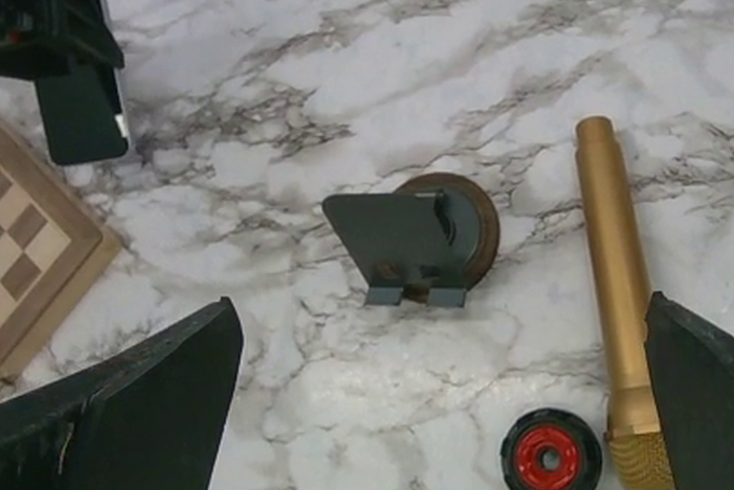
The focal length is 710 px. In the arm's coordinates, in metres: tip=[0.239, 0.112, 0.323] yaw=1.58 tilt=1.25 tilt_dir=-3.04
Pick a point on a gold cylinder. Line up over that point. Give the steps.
Gold cylinder: pixel (635, 440)
Spot straight below the gripper: (600, 433)
Offset right in the image ≈ 0.022 m
Offset up in the image ≈ -0.006 m
Image right, in the arm's axes = (cos(yaw), sin(yaw)) = (cos(1.58), sin(1.58)) = (-0.009, 1.000)
Image up, in the arm's axes = (-sin(yaw), cos(yaw)) = (-1.000, -0.009)
Move = offset right * image right + offset up * image up = 0.022 * (-0.009, 1.000) + (-0.006) * (-1.000, -0.009) = (0.006, 0.022) m
Target = tip + move = (0.239, 0.112) + (0.006, 0.022) = (0.245, 0.134) m
Length of the move = sqrt(0.006^2 + 0.022^2) = 0.023 m
Lined up before the move (within 0.02 m)? 0.023 >= 0.02, so no
